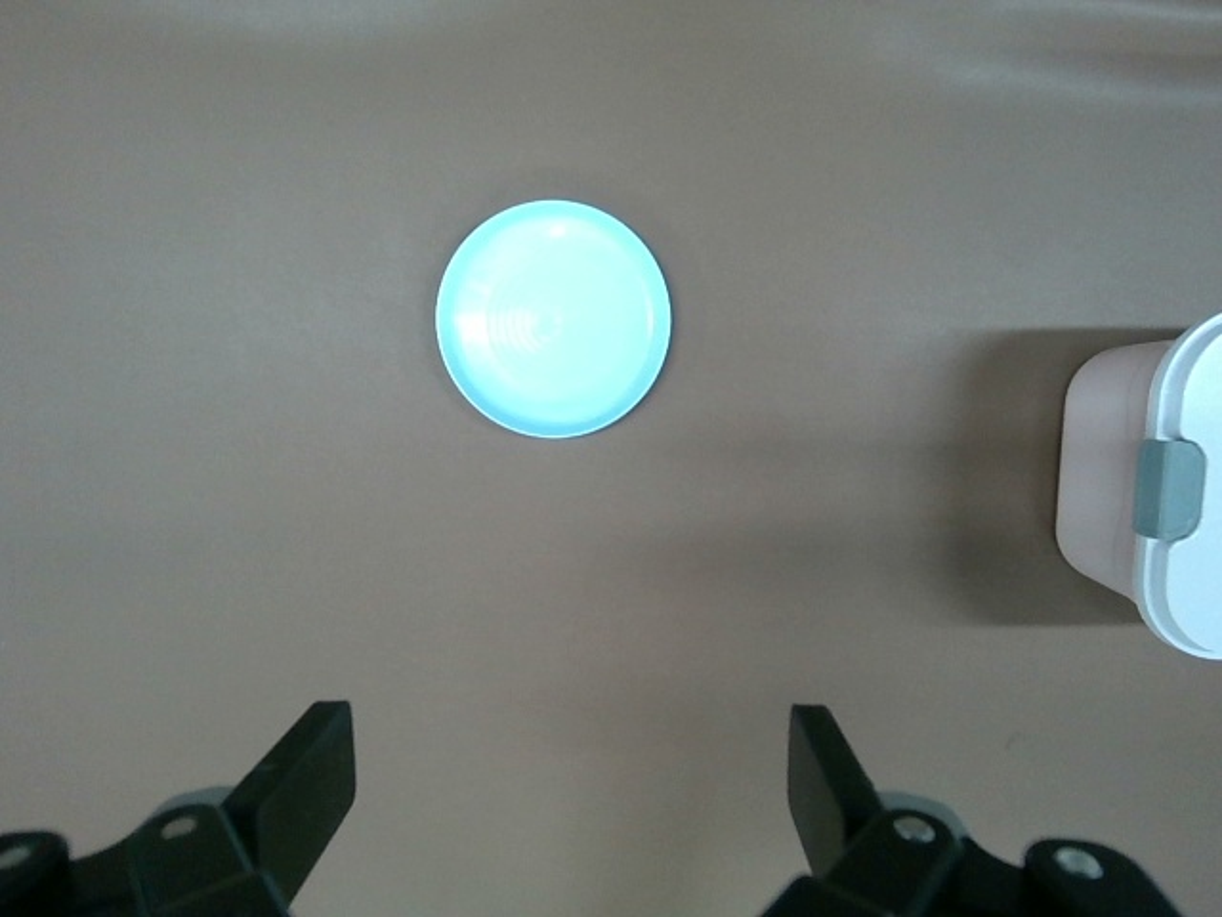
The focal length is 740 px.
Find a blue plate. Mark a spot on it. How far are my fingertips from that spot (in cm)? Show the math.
Where the fingertips would meet: pixel (570, 746), depth ≈ 16.4 cm
Blue plate: pixel (554, 300), depth ≈ 59.4 cm
Forward = object depth − fingertip depth = 59.4 − 16.4 = 43.0 cm
Right of the fingertips ≈ -4.0 cm
Down from the fingertips ≈ -19.5 cm
Straight-line distance = √(forward² + right² + down²) = √(43.0² + (-4.0)² + (-19.5)²) = 47.4 cm
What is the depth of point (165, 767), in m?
0.638
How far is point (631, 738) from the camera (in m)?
0.649
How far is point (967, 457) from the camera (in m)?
0.629
